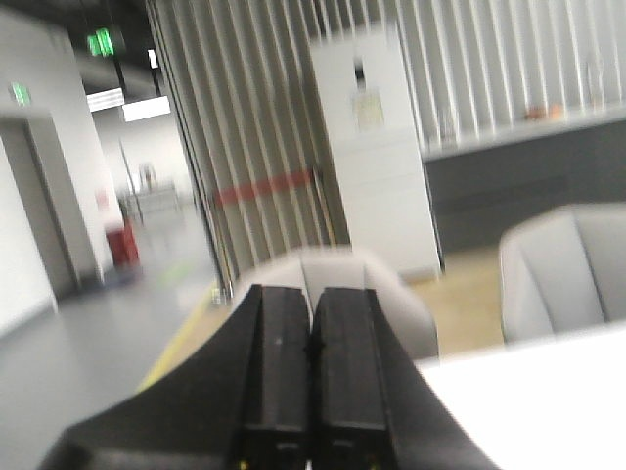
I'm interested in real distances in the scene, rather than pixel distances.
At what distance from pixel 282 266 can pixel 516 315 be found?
0.542 m

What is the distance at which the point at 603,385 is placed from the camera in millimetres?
731

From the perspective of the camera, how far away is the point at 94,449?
0.061 m

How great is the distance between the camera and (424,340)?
1059mm

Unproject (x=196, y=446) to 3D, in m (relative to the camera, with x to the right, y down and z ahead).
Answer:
(-0.015, 0.031, 0.063)

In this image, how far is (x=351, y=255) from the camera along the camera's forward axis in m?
1.203

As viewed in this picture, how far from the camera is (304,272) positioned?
1197 mm

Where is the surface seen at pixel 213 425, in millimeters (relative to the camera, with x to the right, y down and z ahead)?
(-14, 30, 67)

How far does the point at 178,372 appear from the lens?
0.078m

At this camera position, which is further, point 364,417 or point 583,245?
point 583,245

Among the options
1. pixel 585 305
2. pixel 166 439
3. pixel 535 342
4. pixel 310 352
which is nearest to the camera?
pixel 166 439

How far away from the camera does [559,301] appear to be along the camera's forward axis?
1040 mm

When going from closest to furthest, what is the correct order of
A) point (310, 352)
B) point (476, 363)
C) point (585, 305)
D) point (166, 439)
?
point (166, 439) < point (310, 352) < point (476, 363) < point (585, 305)

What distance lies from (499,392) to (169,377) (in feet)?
2.641

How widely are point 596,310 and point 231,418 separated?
1.174 metres

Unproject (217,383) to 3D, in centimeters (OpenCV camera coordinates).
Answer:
(-1.5, 2.7, 7.6)

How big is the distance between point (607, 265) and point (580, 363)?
346 millimetres

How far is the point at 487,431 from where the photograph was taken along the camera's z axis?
0.686 meters

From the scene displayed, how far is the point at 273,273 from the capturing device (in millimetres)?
1180

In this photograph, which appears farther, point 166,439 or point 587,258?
point 587,258

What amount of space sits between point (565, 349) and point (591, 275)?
11.36 inches
